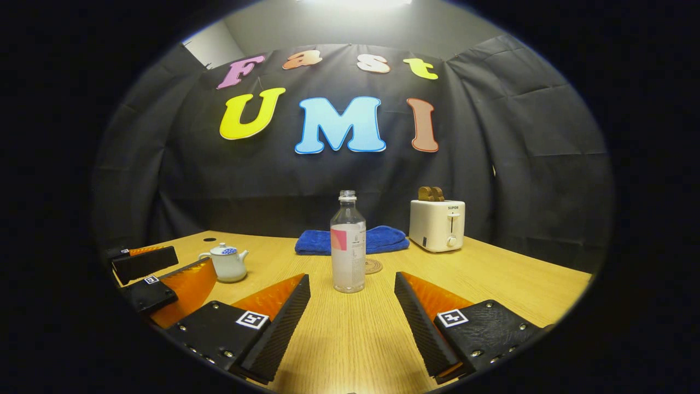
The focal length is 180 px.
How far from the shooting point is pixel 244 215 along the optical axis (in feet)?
2.057

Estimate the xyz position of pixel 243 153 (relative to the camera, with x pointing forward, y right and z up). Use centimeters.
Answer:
(59.7, -45.3, 23.1)

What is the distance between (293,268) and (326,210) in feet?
1.049

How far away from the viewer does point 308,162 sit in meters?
0.632

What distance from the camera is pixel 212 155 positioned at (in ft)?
1.877

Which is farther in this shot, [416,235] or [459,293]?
[416,235]

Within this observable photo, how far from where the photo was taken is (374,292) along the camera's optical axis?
10.52 inches

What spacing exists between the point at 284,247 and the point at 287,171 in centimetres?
32.1

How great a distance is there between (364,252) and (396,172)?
0.493 meters

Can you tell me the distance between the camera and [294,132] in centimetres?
62.2

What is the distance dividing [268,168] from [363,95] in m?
0.562

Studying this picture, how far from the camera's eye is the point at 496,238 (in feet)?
2.080

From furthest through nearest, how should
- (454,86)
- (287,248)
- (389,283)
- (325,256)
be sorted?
(454,86), (287,248), (325,256), (389,283)

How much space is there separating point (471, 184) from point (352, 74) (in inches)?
34.25

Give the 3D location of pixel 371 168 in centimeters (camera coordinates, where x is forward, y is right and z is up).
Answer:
(66.2, 7.5, 15.0)

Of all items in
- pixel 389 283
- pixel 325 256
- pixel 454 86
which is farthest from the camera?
pixel 454 86

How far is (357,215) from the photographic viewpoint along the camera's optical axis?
26.8cm

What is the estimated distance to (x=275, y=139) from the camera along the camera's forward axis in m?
0.612

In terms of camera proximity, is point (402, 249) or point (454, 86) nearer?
point (402, 249)

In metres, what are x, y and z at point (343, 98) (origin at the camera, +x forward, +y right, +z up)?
(0.652, -0.037, 0.528)

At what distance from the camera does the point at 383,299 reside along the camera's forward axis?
0.243 meters

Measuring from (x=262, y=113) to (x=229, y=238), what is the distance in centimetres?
61.2

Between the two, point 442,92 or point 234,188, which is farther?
point 442,92
